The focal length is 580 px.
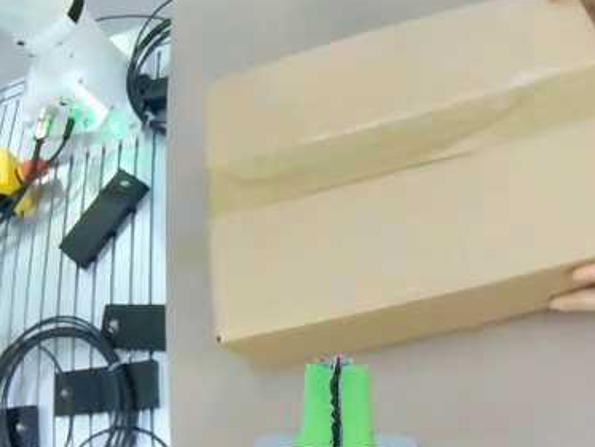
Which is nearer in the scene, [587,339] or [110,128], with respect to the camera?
[587,339]

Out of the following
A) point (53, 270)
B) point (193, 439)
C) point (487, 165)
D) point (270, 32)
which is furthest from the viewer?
point (53, 270)

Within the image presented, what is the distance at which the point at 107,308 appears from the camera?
28.77 inches

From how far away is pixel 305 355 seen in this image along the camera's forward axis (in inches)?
18.33

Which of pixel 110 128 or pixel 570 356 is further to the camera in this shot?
pixel 110 128

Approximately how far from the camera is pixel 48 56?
76.1 centimetres

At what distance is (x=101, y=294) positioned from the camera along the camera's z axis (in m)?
0.757

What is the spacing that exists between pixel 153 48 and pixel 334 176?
1.860 feet

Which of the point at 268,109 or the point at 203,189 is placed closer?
the point at 268,109

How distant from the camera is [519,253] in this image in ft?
1.249

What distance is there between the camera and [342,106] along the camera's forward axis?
475 mm

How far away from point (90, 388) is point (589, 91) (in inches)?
25.49

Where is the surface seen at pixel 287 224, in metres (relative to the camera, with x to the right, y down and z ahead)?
(-0.007, 0.001, 0.439)

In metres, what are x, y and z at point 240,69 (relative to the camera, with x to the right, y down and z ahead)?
(-0.068, -0.182, 0.667)

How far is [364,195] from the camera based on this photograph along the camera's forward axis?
431 mm

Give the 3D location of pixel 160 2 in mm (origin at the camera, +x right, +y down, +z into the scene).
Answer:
(-549, -885, 2159)

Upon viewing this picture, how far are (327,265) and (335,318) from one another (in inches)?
1.57

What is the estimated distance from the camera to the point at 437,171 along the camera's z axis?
1.391ft

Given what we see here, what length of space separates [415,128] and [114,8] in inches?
84.50

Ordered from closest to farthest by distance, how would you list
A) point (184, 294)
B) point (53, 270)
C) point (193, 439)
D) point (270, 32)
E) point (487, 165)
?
point (487, 165), point (193, 439), point (184, 294), point (270, 32), point (53, 270)

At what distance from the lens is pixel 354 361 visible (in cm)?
48.6

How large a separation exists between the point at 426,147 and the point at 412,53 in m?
0.101

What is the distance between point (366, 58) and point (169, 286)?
11.33 inches
